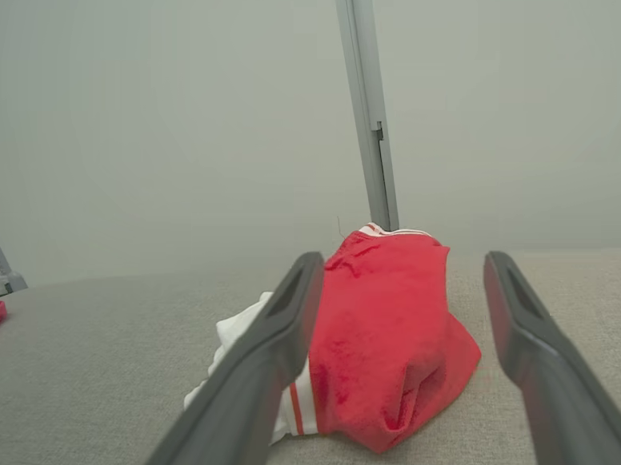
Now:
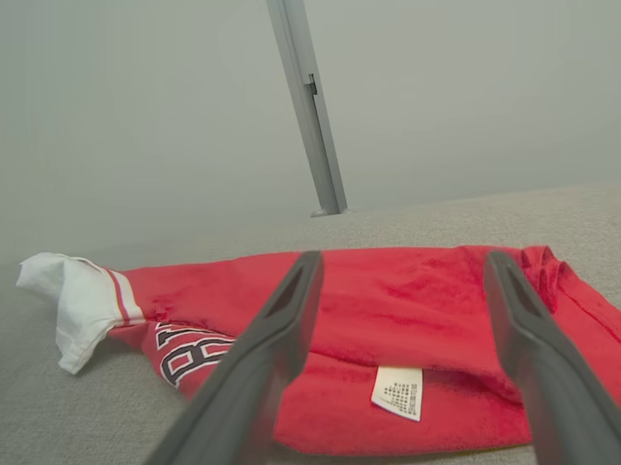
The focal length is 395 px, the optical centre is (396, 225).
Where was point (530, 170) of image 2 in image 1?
[591, 225]
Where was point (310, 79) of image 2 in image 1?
[377, 126]
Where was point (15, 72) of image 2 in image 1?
[114, 107]
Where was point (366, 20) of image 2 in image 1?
[434, 74]
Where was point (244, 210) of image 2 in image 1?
[303, 245]
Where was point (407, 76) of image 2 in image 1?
[470, 127]
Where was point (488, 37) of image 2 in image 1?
[554, 92]
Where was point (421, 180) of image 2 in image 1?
[477, 228]
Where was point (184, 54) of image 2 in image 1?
[264, 99]
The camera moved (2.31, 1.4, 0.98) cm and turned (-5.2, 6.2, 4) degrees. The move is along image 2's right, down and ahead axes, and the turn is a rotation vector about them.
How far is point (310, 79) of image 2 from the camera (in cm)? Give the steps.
Match in image 1: (377, 126)
Lens distortion: small
With the camera's turn undone = (377, 126) rotated by (5.2, -6.2, -4) degrees = (324, 89)
Disparity in x = 324 - 310 = 14 px
Pixels from centre = 324 - 396 = -72 px
Depth = (focal length · move right - pixels from centre · move ahead) / disparity = (395 · 2.31 - (-72) · 0.98) / 14 = (912.45 - (-70.56)) / 14 = 983.01 / 14 = 70.2 cm
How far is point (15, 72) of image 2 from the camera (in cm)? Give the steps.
Match in image 1: (114, 107)
Lens distortion: too large to triangulate
Depth ≈ 68.2 cm
